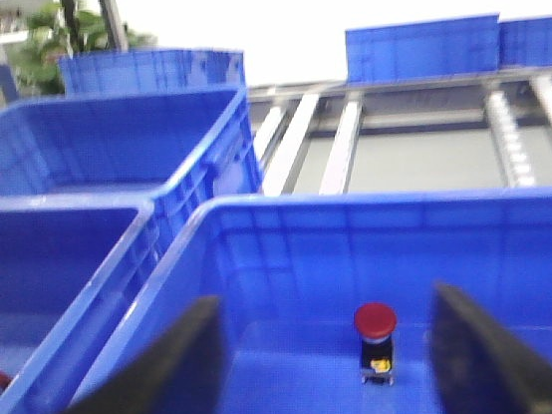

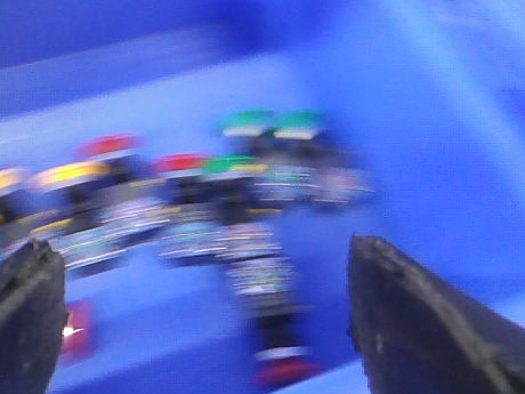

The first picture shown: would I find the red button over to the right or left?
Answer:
Right.
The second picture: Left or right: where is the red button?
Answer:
Left.
